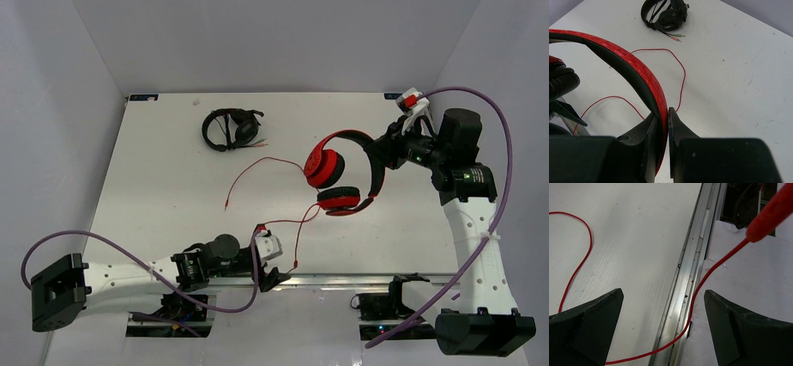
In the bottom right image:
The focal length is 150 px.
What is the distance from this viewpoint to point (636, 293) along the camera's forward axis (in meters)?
0.24

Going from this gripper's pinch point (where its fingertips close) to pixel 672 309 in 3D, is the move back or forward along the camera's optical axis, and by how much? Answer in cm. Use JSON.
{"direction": "forward", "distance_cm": 8.7}

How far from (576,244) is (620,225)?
0.09m

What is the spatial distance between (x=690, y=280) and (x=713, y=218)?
15.6cm

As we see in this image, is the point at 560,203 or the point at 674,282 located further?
the point at 560,203

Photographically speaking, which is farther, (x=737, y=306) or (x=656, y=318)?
(x=656, y=318)

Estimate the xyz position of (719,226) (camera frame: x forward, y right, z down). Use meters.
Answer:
(0.293, 0.100, -0.098)

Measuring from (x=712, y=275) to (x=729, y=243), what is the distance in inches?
2.99

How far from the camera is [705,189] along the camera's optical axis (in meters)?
0.34

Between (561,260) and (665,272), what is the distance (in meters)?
0.18

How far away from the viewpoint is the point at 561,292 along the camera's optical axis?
9.36 inches

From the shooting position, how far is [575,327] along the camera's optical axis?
0.250 ft

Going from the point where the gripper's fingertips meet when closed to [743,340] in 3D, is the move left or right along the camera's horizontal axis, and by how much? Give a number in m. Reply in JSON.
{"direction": "right", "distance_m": 0.042}

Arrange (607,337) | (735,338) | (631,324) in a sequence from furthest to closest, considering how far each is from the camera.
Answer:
1. (631,324)
2. (607,337)
3. (735,338)

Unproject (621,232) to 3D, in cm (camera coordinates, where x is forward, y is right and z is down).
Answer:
(28.2, -8.9, -8.2)

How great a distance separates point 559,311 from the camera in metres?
0.23

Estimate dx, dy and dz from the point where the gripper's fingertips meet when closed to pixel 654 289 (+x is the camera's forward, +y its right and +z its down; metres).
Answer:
(0.097, -0.018, 0.005)

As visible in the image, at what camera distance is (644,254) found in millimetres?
267

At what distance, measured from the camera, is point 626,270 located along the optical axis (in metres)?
0.26

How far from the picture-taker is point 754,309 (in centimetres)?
24.0

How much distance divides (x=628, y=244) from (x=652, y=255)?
48 millimetres

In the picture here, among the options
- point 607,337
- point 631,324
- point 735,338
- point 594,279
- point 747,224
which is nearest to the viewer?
point 735,338

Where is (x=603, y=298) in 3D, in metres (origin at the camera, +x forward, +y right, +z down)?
(0.114, -0.049, 0.017)

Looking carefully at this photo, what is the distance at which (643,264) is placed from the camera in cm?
26.1

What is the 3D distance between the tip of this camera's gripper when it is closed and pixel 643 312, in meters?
0.10

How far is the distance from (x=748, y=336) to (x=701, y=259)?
21.4 centimetres

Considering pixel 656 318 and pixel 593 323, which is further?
pixel 656 318
